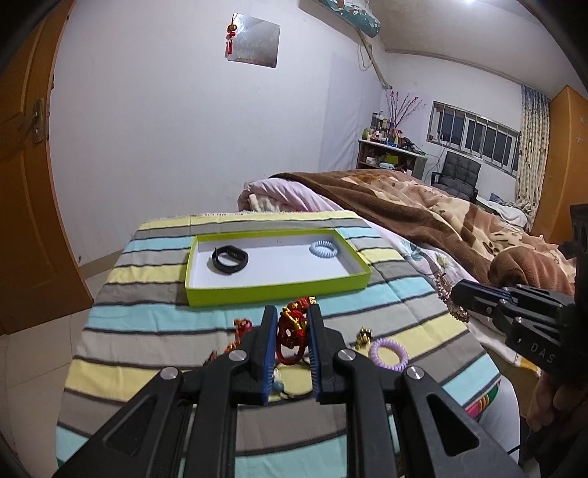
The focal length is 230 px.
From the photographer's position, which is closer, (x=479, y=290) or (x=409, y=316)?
(x=479, y=290)

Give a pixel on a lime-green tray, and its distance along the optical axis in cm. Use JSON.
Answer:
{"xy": [279, 291], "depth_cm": 30.8}

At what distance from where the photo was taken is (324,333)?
8.9 cm

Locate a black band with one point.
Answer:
(230, 259)

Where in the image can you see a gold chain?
[459,314]

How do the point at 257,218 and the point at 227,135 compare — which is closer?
the point at 257,218

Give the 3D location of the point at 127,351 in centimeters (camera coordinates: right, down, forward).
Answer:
(-20.1, 12.1, 20.5)

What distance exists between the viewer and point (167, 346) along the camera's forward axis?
0.227m

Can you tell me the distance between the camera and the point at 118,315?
244mm

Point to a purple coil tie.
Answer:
(388, 352)

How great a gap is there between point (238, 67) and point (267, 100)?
346 millimetres

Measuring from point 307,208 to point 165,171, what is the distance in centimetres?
92.5

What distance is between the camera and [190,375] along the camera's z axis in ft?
0.214

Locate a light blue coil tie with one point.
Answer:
(323, 250)

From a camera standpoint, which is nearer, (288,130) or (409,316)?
(409,316)

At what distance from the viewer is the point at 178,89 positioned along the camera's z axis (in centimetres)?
90.1

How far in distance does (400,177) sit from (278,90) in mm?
1105

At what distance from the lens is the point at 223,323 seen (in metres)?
0.274

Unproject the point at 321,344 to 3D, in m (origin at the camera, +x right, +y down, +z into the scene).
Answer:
(0.012, 0.035, 0.082)

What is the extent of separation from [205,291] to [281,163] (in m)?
1.606

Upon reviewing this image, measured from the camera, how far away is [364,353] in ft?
0.821

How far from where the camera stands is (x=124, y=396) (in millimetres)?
154
